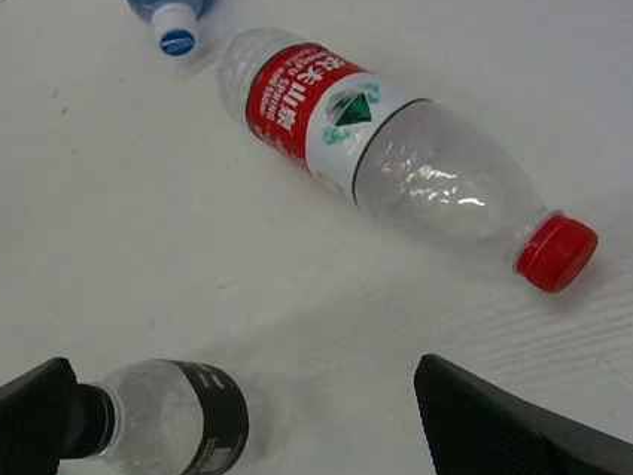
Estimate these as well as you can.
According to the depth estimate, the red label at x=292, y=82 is 309 millimeters from the camera.
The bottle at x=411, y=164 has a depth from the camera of 270 millimeters.
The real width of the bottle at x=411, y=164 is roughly 61 millimeters.
